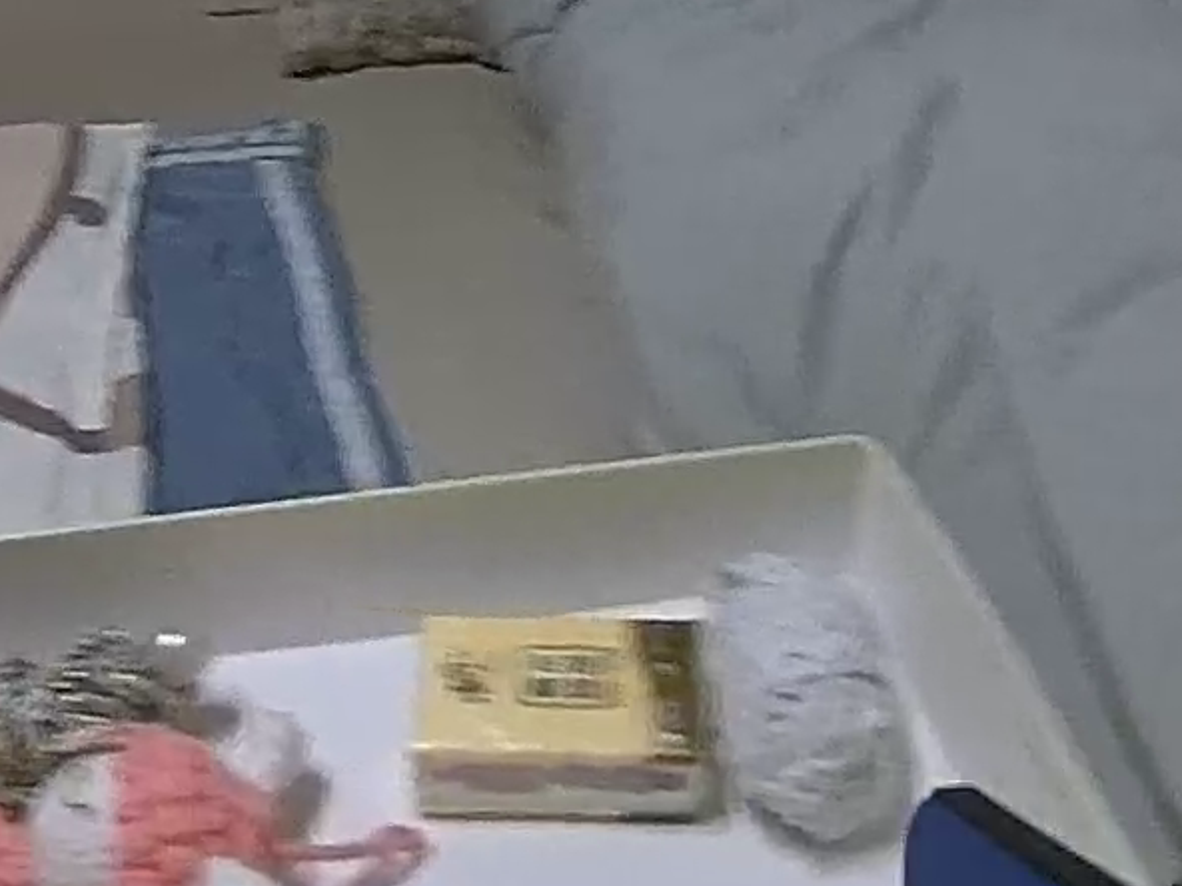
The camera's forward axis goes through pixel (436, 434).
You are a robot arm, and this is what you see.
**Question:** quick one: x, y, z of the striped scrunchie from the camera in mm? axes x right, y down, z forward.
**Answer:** (-109, 66, 363)

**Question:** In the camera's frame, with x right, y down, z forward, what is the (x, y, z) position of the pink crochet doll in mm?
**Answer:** (-67, 92, 309)

